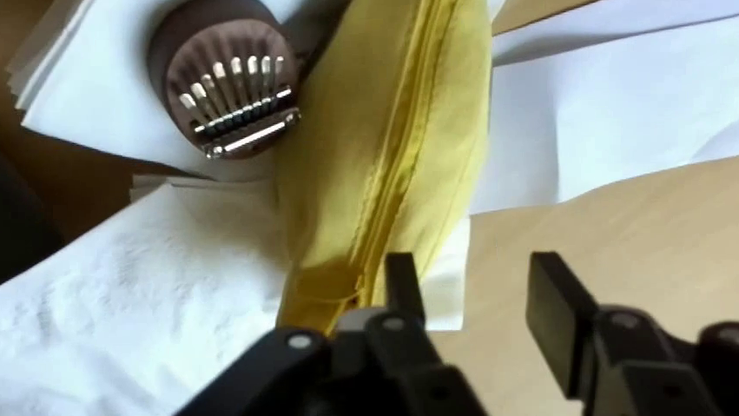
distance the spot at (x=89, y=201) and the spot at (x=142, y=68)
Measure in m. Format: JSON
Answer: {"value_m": 0.104}
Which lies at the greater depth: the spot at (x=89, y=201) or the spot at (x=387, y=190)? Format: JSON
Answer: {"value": "spot at (x=89, y=201)"}
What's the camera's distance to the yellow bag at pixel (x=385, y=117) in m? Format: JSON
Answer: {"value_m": 0.237}
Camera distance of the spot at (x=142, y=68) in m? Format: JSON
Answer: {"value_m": 0.224}
